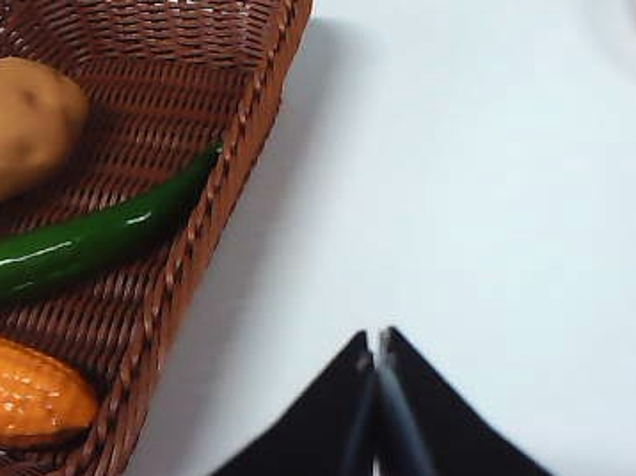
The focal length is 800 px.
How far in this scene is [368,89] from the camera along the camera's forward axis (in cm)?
43.2

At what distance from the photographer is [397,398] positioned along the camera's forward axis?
0.108 metres

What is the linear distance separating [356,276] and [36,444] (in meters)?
0.146

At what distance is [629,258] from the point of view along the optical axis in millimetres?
346

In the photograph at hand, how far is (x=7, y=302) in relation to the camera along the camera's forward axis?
1.208 ft

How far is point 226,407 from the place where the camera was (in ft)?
1.131

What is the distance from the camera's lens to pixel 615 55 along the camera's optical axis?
0.412 meters

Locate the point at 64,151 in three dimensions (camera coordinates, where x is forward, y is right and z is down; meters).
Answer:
(0.389, -0.120, -0.041)

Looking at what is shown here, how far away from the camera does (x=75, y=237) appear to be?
1.167 feet

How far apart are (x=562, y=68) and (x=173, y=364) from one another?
248 mm

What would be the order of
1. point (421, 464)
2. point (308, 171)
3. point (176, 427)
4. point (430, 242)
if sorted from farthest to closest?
1. point (308, 171)
2. point (430, 242)
3. point (176, 427)
4. point (421, 464)

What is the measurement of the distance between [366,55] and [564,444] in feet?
0.787

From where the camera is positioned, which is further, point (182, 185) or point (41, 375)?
point (182, 185)

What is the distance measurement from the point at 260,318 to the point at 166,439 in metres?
0.064

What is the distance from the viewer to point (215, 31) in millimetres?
431

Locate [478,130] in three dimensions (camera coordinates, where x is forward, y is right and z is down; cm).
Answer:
(40.2, 8.2, -5.5)

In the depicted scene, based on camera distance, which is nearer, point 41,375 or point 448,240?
point 41,375
